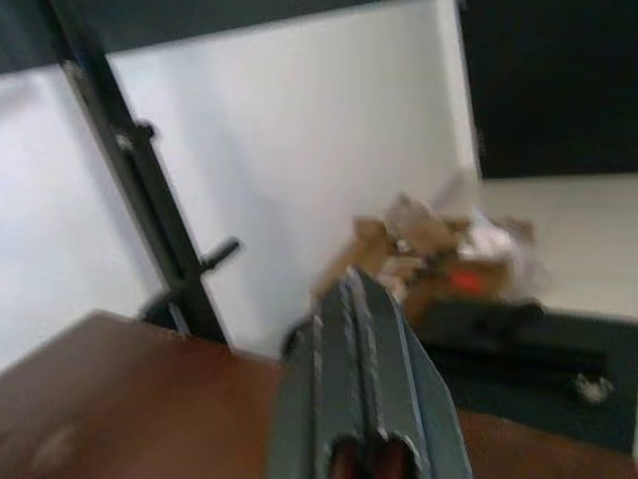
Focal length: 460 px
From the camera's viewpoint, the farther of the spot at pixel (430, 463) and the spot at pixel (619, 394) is the spot at pixel (619, 394).
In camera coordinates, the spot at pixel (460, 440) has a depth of 6.9 centimeters.
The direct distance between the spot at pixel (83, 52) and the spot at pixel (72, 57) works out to 2.1 centimeters.
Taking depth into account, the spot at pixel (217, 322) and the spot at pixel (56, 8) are 59.0 centimeters apart.
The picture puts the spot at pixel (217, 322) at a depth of 90.3 centimeters.
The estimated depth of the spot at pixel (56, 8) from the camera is 67.6 centimeters.
